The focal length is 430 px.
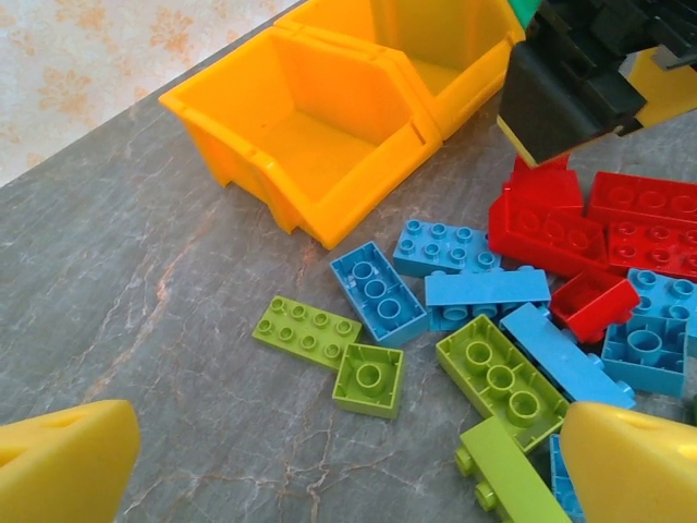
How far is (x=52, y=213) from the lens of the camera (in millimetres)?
405

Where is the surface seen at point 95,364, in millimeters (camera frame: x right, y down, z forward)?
(-170, 70, 291)

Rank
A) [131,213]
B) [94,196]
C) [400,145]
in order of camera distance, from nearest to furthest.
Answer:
[400,145], [131,213], [94,196]

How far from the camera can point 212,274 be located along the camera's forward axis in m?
0.317

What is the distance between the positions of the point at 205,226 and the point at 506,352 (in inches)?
9.79

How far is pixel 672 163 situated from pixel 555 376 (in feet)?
0.656

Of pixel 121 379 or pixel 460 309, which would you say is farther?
pixel 121 379

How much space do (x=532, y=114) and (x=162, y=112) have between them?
0.407 m

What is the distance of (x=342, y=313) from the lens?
0.903 ft

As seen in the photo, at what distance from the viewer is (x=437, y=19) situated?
0.378 meters

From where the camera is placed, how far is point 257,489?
0.223m

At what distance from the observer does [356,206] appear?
28.1 centimetres

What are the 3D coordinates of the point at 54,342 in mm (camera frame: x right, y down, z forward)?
(-210, 58, 310)

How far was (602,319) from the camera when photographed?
202 mm

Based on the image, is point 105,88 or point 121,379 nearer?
point 121,379

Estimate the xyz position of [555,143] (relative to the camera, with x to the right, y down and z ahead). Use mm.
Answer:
(101, -56, 201)

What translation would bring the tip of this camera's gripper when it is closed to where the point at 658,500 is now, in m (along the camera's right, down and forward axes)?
(0.048, 0.003, -0.027)

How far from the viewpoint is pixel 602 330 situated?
0.208 m

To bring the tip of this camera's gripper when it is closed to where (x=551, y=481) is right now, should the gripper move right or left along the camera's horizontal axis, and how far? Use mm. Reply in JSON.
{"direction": "right", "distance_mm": 89}

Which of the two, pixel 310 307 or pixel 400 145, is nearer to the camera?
pixel 310 307

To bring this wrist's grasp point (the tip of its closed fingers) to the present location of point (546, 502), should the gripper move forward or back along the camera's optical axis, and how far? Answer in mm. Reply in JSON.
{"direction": "forward", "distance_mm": 74}

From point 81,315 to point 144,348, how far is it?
71mm

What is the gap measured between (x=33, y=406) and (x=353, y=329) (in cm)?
22.0

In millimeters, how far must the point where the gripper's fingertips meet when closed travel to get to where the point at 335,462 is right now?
147

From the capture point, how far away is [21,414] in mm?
279

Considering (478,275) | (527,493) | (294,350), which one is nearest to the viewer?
(527,493)

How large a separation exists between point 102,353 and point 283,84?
0.269 metres
